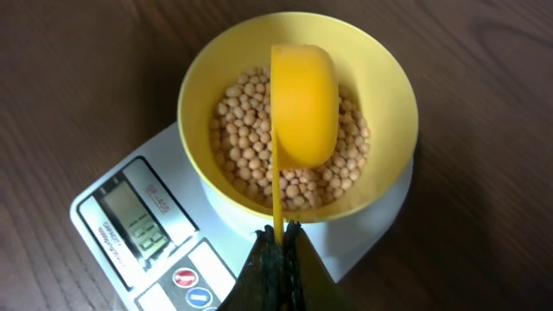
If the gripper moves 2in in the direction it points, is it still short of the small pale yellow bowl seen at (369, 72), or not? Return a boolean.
true
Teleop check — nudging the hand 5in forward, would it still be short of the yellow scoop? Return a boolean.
false
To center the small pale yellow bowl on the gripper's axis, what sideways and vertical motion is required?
2.1in to the right and 1.9in up
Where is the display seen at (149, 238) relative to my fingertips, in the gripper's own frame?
3.1in to the left, 2.0in down and 2.6in forward
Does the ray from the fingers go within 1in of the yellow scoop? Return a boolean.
false
